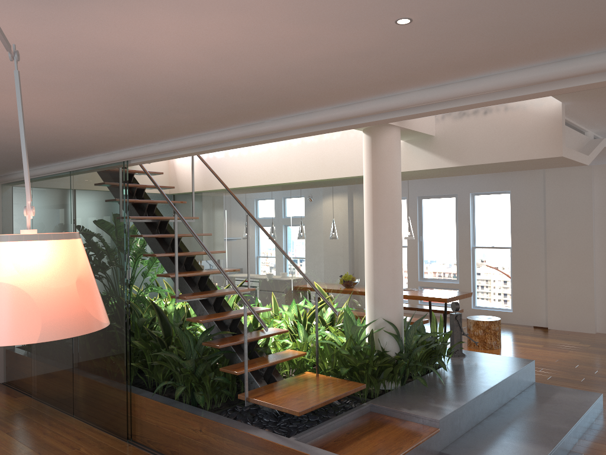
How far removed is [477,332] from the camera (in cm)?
734

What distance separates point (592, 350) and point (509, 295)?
87.2 inches

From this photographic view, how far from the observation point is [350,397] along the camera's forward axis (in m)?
4.28

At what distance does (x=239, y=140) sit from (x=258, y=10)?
194 cm

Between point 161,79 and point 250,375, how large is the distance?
2.54 metres

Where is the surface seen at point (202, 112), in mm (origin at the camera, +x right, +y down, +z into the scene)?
(-548, -622, 2853)

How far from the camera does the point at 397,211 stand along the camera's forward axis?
14.7 ft

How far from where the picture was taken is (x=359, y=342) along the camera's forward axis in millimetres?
4733

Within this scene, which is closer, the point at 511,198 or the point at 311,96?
the point at 311,96

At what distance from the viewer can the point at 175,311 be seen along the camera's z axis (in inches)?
202

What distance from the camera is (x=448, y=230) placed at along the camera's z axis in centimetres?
1005

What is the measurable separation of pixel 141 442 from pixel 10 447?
3.42 ft

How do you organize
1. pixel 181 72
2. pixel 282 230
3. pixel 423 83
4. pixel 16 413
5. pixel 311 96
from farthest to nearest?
pixel 282 230 > pixel 16 413 > pixel 311 96 > pixel 423 83 > pixel 181 72

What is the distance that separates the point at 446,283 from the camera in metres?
10.0

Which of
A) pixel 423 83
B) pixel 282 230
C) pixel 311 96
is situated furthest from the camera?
pixel 282 230

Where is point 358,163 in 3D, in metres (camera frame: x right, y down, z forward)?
(0.59, -0.68, 5.58)

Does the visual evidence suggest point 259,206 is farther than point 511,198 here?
No

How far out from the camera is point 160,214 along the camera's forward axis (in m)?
5.22

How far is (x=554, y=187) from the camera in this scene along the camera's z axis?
8.63 meters

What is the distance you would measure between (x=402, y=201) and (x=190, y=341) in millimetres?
7421

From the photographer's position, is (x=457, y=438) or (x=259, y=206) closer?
(x=457, y=438)

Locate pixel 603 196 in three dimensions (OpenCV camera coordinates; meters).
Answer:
(4.73, -0.48, 8.27)

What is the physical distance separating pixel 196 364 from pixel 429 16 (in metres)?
3.22
